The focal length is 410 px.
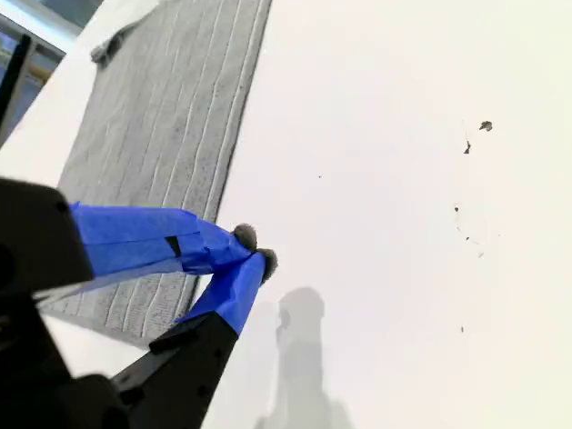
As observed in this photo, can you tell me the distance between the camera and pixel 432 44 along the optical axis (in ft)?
0.515

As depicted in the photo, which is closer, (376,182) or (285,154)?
(376,182)

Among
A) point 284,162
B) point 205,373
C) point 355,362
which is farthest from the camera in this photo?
point 284,162

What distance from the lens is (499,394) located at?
4.01 inches

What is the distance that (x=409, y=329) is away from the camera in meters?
0.124

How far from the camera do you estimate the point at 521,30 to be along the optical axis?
0.437ft

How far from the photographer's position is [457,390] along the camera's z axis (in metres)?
0.109

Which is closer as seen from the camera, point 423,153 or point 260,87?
point 423,153

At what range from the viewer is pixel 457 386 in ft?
0.358

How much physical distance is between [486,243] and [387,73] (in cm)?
8.5

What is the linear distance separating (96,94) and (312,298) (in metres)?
0.376

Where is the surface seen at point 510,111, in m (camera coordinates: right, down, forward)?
(0.069, -0.032, 0.126)

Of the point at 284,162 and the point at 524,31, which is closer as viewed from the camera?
the point at 524,31

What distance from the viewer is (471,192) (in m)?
0.126

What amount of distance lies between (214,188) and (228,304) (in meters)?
0.123

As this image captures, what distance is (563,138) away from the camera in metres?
0.113

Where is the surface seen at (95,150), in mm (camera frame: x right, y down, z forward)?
(-168, -57, 367)

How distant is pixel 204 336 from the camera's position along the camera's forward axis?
93 mm

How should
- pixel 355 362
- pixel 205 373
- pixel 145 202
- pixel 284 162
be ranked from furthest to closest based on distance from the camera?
pixel 145 202 → pixel 284 162 → pixel 355 362 → pixel 205 373

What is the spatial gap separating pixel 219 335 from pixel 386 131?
10.1 centimetres

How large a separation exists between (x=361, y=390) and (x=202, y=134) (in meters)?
0.176

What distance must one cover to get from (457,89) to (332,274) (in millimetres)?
79

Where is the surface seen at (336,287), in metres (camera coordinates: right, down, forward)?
(0.018, 0.026, 0.148)
